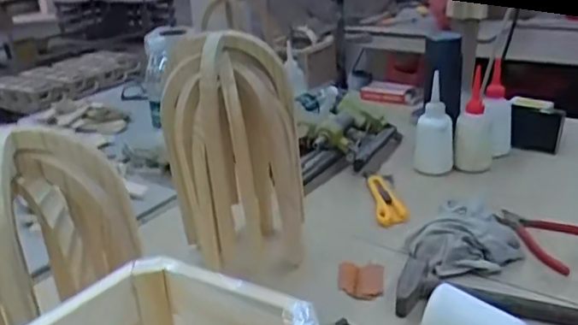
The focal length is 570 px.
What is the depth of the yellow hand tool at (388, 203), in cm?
87.3
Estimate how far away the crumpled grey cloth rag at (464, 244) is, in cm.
72.1
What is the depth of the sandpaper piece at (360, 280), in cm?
69.5
